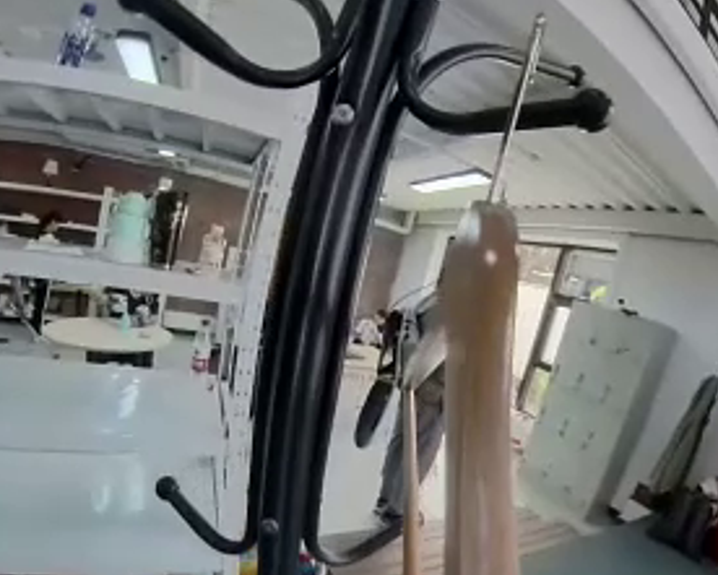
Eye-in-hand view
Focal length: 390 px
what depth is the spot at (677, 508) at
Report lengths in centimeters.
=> about 189.1cm
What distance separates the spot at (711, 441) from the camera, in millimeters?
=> about 2021mm
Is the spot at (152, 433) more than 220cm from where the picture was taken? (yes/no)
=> no
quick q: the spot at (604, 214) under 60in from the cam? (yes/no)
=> no
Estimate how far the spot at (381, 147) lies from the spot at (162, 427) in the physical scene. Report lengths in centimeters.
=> about 112.3cm
